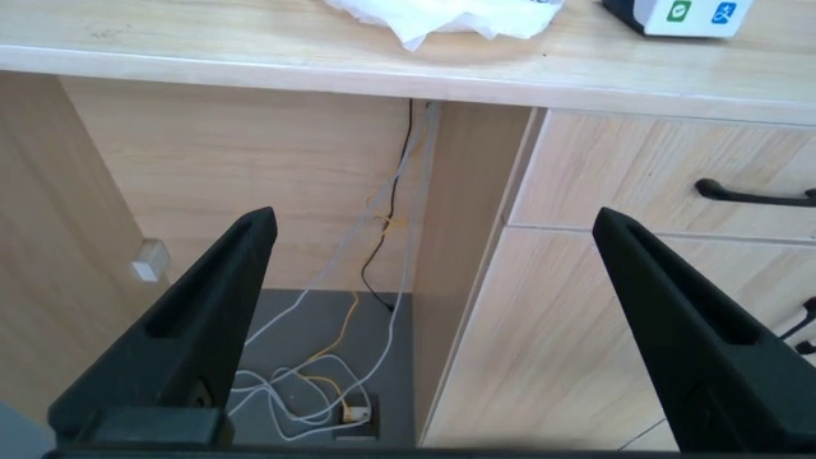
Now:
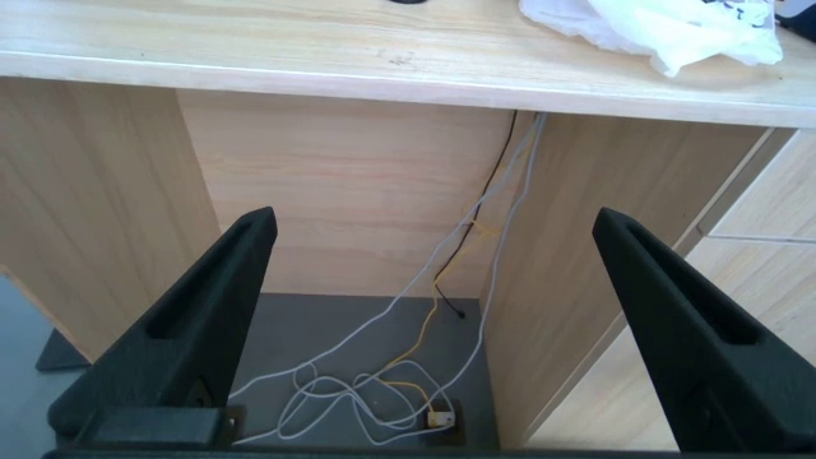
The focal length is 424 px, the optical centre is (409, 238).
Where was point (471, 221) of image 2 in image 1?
[387, 212]
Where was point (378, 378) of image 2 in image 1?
[297, 372]
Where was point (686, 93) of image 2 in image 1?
[413, 68]
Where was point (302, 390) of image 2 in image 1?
hidden
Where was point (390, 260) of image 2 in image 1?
[314, 253]
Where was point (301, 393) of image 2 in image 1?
hidden
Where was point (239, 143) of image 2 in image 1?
[135, 131]
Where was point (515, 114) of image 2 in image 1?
[411, 102]
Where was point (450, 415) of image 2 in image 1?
[367, 410]
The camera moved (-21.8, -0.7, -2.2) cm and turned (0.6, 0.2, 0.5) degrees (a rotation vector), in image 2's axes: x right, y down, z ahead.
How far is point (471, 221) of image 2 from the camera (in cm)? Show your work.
Match in image 1: (387, 212)
Lens distortion: small
With the camera's turn undone = (387, 212) rotated by (-0.6, -0.2, -0.5) degrees = (385, 217)
Disparity in x = 385 - 471 = -86 px
Pixels from centre = 385 - 409 = -24 px
Depth = (focal length * move right - pixels from centre * move ahead) / disparity = (424 * (-21.8) - (-24) * (-2.2)) / (-86) = (-9243.2 - 52.8) / (-86) = -9296 / (-86) = 108.1 cm
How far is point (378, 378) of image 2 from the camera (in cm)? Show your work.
Match in image 1: (297, 372)
Lens distortion: small
With the camera's turn undone = (297, 372) rotated by (-0.6, -0.2, -0.5) degrees = (296, 378)
Disparity in x = 296 - 378 = -82 px
Pixels from centre = 296 - 409 = -113 px
Depth = (focal length * move right - pixels from centre * move ahead) / disparity = (424 * (-21.8) - (-113) * (-2.2)) / (-82) = (-9243.2 - 248.6) / (-82) = -9491.8 / (-82) = 115.8 cm
